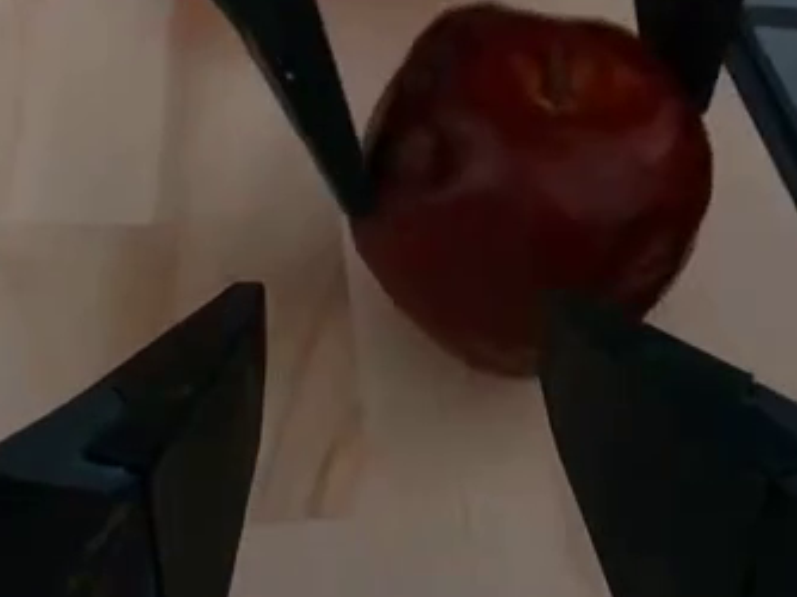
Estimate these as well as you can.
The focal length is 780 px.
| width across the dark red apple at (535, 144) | 6.7 cm |
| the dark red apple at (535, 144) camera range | 13.8 cm |
